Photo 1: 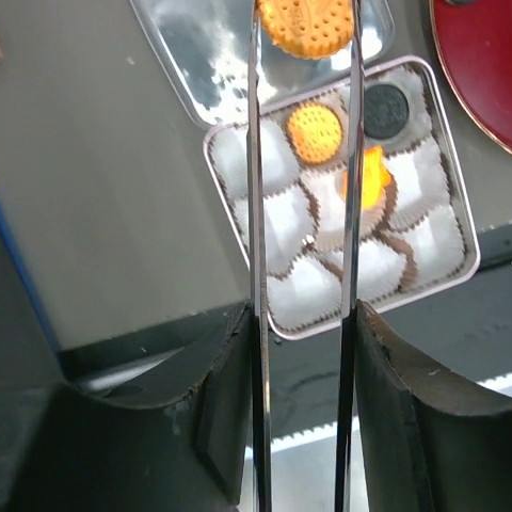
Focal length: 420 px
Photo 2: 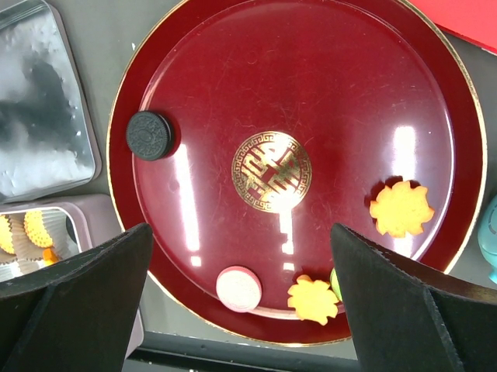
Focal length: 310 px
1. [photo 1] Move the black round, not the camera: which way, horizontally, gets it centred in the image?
Left
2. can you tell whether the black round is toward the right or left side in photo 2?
Left
